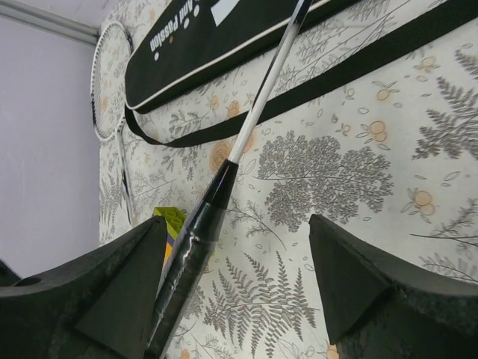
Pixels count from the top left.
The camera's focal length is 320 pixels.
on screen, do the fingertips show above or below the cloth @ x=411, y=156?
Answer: Below
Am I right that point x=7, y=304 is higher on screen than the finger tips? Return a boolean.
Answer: False
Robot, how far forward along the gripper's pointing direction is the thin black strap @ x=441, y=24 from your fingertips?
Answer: 12.9 cm
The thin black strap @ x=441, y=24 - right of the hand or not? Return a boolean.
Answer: True
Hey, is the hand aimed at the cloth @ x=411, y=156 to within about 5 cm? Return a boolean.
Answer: False
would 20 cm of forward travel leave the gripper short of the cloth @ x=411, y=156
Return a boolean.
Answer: False
